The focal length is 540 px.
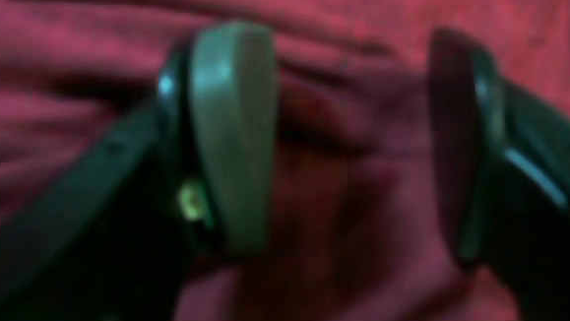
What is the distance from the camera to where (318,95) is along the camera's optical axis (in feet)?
0.403

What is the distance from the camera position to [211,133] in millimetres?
86

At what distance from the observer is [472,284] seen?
11.6cm

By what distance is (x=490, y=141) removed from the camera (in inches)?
3.16

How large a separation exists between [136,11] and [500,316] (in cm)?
10.6

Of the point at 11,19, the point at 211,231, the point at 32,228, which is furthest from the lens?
the point at 11,19

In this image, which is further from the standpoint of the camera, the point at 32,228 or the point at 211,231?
the point at 211,231

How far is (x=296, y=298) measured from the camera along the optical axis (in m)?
0.118

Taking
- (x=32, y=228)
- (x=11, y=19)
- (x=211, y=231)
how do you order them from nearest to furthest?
1. (x=32, y=228)
2. (x=211, y=231)
3. (x=11, y=19)

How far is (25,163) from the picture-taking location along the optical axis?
0.407ft

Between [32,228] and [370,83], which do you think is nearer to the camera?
[32,228]

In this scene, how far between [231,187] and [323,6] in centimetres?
5.7

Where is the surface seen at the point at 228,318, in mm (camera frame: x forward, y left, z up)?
(118, 11, -32)

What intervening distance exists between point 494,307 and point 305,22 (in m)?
0.076

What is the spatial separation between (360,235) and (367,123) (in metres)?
0.025

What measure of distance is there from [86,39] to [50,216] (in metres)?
0.067

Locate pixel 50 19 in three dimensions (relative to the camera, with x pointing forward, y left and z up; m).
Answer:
(0.128, 0.053, 0.033)

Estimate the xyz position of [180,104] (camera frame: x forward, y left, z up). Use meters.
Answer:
(0.087, 0.016, 0.009)

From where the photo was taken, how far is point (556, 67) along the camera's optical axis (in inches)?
5.17

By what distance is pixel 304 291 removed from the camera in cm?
11.8

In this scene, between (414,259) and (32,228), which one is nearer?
(32,228)

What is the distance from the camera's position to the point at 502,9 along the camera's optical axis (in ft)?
0.438

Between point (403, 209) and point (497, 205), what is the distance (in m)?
0.035
